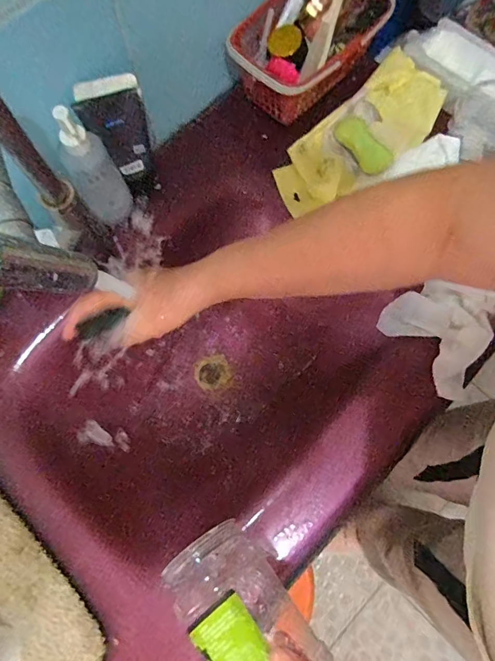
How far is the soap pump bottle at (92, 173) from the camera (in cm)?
46.5
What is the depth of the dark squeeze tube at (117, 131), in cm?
49.8
